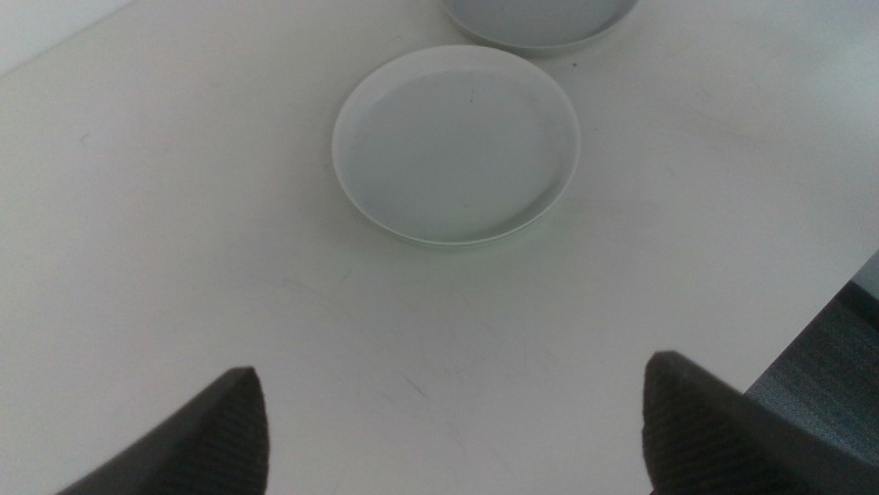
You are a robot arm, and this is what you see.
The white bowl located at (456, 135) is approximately 0.19m in width.
